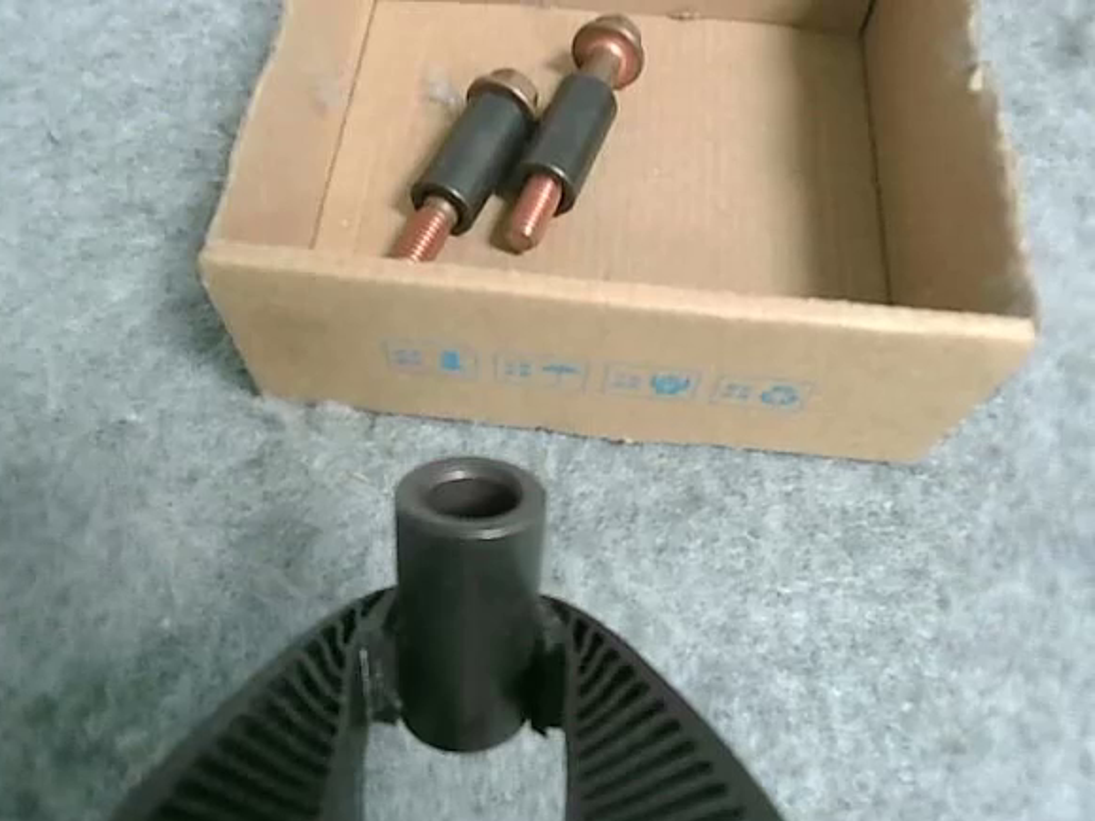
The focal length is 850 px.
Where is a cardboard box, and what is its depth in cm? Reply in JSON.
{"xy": [785, 269], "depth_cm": 21.6}
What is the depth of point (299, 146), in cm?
20.2
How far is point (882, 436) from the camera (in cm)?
18.1
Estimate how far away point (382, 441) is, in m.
0.19
